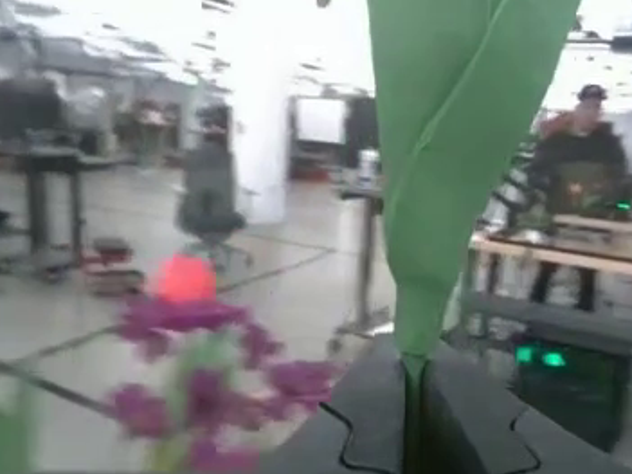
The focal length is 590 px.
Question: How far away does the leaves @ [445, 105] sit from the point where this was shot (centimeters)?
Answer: ~9.0 centimeters

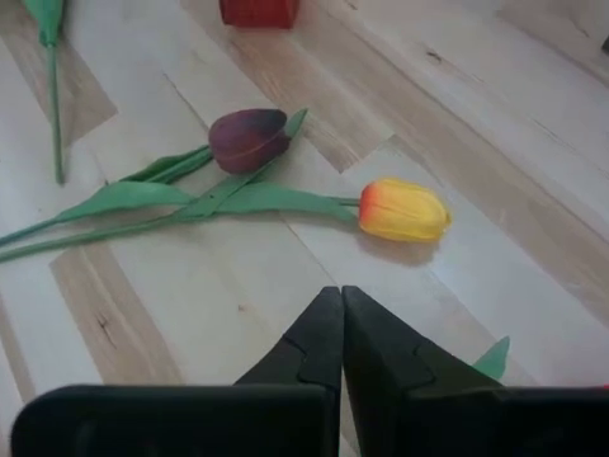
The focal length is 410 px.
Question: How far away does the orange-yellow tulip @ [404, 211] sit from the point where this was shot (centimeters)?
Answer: ~20.3 centimeters

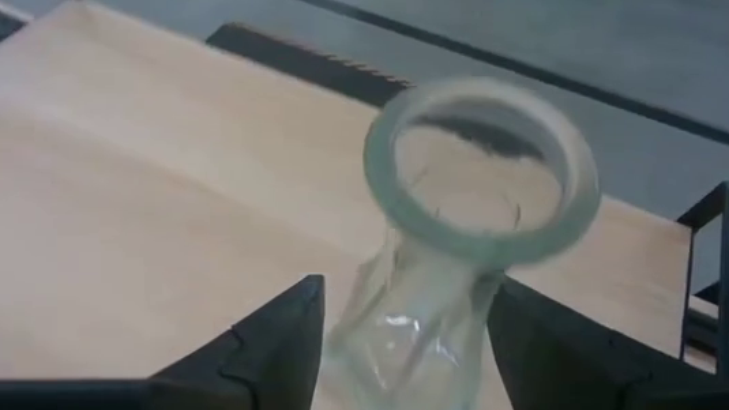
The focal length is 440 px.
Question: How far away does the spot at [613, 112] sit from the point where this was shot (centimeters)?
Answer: ~171.7 centimeters

